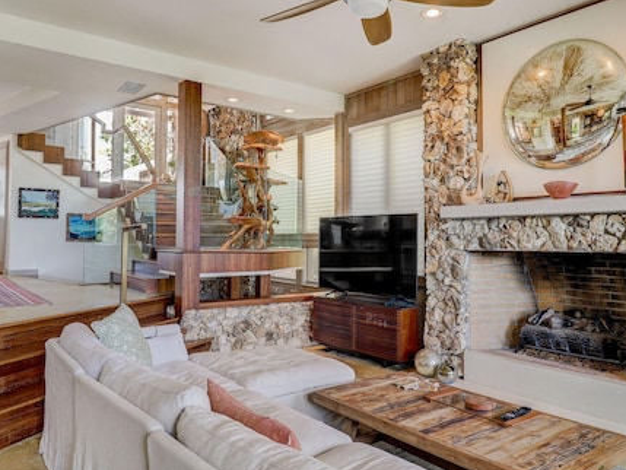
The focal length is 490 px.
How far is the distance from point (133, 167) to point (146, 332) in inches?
259

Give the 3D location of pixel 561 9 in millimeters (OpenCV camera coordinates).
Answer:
(2003, -1824, 3975)

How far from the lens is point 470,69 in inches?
182

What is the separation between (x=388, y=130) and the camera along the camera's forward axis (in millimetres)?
5968

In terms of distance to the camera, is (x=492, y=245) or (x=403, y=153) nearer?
(x=492, y=245)

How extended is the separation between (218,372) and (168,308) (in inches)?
88.7

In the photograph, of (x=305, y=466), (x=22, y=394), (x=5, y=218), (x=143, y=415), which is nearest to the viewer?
(x=305, y=466)

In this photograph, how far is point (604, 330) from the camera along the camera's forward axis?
4176 mm

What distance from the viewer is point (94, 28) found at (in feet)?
13.8

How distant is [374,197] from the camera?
20.3 ft

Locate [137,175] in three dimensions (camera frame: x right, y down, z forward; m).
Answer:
(-3.39, -1.14, 9.33)

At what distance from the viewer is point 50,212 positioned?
27.0 feet

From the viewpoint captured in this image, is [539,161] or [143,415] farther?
[539,161]

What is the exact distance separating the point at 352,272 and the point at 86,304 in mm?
2854

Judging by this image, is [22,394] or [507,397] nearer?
[22,394]

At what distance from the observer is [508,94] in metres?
4.42

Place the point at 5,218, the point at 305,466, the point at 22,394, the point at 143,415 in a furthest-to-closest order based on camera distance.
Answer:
the point at 5,218 > the point at 22,394 > the point at 143,415 > the point at 305,466

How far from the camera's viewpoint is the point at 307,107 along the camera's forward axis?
615cm

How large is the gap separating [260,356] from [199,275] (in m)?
1.80

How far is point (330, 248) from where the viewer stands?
574 centimetres

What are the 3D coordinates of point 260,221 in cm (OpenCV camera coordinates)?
(-65, -17, 602)

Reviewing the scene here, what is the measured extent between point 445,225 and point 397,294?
0.92 meters

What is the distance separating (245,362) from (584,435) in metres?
2.03
